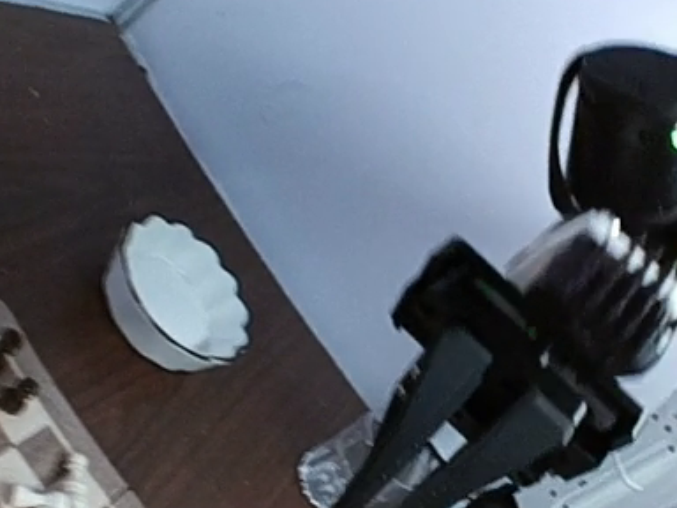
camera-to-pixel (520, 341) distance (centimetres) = 19.2
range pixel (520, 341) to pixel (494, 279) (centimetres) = 2.5
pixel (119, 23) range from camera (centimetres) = 74.7
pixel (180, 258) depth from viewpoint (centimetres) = 52.9
